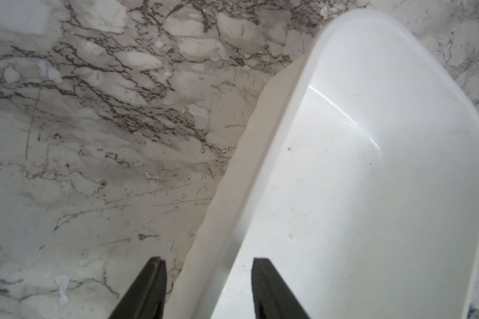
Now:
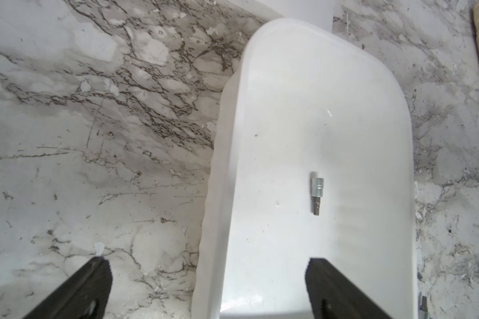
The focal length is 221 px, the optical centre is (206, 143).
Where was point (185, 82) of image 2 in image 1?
[153, 53]
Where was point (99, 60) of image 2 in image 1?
[26, 34]
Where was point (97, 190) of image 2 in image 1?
[49, 212]
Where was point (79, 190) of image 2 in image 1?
[25, 216]
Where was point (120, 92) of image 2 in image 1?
[63, 78]
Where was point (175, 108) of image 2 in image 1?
[143, 90]
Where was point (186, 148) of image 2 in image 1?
[164, 143]
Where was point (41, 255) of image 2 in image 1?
out of view
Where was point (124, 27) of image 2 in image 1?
out of view
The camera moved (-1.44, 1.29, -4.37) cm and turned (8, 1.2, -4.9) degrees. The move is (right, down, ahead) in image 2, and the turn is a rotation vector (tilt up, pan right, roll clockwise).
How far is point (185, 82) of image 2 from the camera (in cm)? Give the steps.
In image 1: (153, 53)
Lens distortion: small, but non-square pixels can throw off triangulation
Depth by eye: about 19.1 cm
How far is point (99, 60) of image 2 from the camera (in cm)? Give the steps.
In image 1: (26, 34)
Lens distortion: small, but non-square pixels can throw off triangulation
Depth by eye: about 16.8 cm
